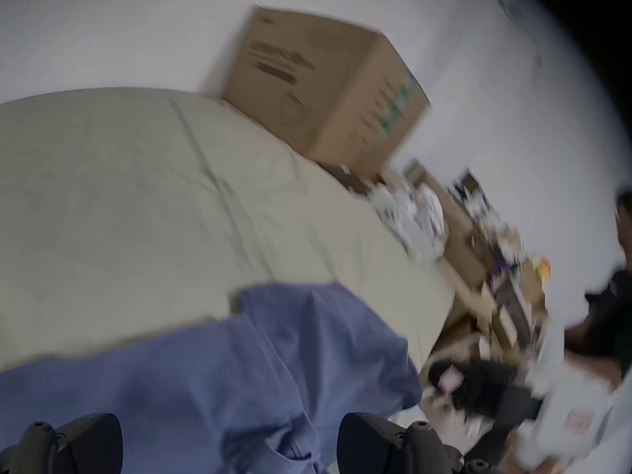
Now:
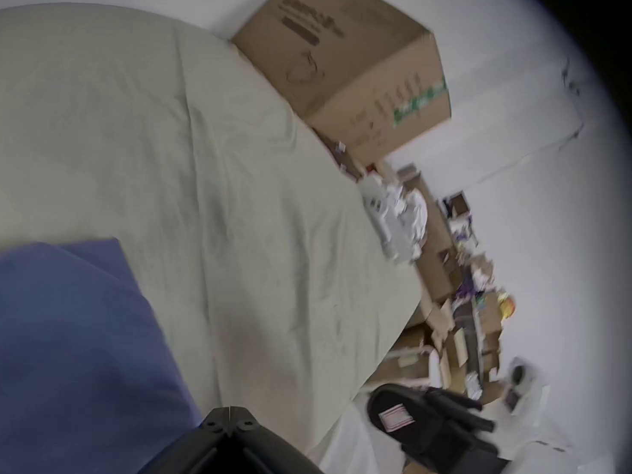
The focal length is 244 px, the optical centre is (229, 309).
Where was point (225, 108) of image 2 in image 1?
[242, 170]
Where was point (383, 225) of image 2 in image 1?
[402, 232]
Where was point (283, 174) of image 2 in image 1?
[304, 216]
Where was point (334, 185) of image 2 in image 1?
[349, 211]
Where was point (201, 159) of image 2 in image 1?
[240, 222]
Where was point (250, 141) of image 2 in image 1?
[271, 195]
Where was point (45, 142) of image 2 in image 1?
[117, 230]
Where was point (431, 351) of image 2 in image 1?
[480, 337]
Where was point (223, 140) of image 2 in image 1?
[250, 201]
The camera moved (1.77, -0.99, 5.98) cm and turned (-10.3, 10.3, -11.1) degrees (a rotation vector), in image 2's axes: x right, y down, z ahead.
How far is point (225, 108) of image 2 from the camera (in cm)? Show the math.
In image 1: (242, 170)
Lens distortion: too large to triangulate
Depth by eye ≈ 30.0 cm
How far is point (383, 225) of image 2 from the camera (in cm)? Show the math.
In image 1: (402, 232)
Lens distortion: too large to triangulate
Depth by eye ≈ 55.8 cm
